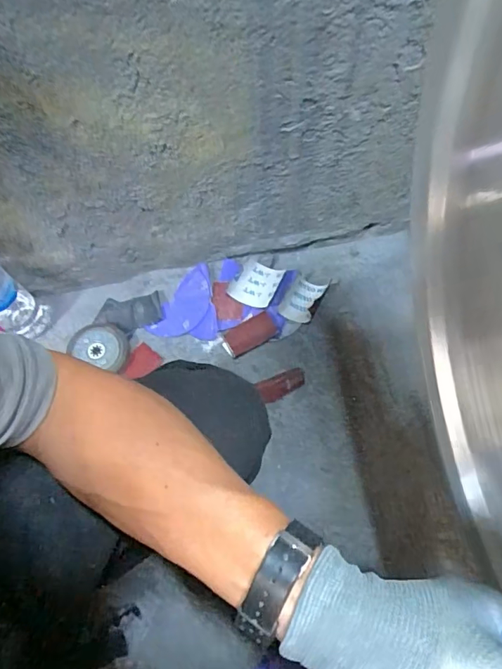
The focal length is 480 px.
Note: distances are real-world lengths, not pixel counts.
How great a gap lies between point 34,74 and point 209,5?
207mm

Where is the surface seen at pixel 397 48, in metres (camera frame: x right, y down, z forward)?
(0.180, -0.351, 0.592)

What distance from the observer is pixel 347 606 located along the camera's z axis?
252 millimetres

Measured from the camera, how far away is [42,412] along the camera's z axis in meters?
0.328

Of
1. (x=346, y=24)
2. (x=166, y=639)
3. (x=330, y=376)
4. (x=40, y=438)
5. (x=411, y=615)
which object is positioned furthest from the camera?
(x=330, y=376)

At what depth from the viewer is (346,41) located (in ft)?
1.881

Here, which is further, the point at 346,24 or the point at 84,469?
the point at 346,24

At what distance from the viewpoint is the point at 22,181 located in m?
0.666

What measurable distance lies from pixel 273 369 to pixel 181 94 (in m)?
0.463

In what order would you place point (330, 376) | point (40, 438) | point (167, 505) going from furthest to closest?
point (330, 376) > point (40, 438) > point (167, 505)

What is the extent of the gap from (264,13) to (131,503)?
0.518 meters

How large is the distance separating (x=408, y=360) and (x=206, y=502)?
65.0 cm

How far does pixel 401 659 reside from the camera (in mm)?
231

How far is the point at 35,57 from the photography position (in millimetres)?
521

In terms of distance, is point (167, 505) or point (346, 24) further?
point (346, 24)

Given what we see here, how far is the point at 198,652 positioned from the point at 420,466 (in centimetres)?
44.0

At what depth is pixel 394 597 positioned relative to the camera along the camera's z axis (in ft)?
0.836

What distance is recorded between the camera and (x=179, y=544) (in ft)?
0.982

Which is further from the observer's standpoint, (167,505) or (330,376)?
(330,376)

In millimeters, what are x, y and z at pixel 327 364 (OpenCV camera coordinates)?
(137, 53, 860)

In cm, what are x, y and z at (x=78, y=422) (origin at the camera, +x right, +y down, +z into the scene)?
(-11.5, 5.9, 32.2)

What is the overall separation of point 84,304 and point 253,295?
0.317 meters

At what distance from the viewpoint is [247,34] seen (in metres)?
0.549
